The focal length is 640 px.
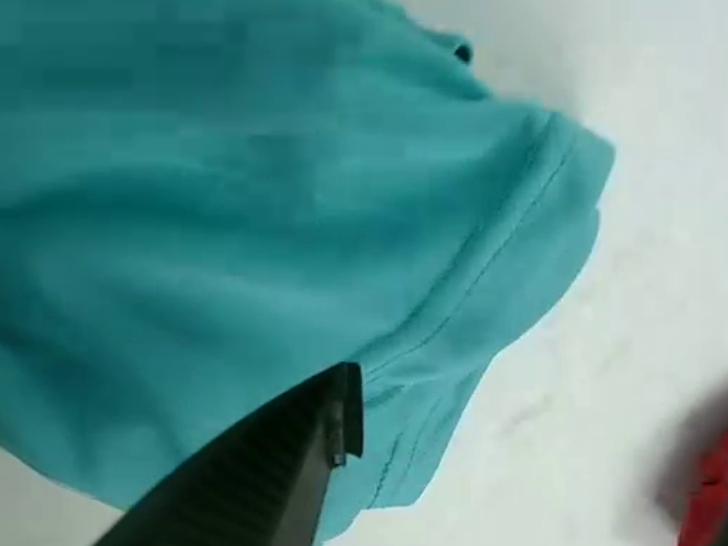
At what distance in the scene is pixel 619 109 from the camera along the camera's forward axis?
0.559ft

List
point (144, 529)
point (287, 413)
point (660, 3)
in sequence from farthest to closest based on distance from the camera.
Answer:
1. point (660, 3)
2. point (287, 413)
3. point (144, 529)

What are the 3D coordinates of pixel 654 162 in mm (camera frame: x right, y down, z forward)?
(80, -31, 174)

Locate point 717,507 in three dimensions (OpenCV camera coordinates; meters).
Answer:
(0.105, 0.070, 0.185)

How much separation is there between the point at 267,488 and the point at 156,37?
121 millimetres

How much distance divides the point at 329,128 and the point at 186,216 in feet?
0.146

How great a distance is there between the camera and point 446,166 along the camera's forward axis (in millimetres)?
172

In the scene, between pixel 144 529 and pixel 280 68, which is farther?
pixel 280 68

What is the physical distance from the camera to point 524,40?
0.166 metres

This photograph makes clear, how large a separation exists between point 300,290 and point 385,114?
5.2 centimetres

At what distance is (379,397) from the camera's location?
19.1 centimetres

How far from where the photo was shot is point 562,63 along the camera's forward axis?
0.167 meters

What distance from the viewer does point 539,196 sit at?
17.1cm

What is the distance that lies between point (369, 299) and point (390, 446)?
0.052m

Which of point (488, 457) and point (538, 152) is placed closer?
point (538, 152)

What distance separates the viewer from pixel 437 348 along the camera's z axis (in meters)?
0.181

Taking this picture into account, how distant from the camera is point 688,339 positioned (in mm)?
190

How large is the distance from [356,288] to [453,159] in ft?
0.143

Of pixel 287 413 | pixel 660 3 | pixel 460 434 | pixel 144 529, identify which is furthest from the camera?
pixel 460 434

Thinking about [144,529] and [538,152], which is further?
[538,152]

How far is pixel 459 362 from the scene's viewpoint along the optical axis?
185mm

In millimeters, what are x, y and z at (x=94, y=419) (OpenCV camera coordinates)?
(-76, 41, 185)

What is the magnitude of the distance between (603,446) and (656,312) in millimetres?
47
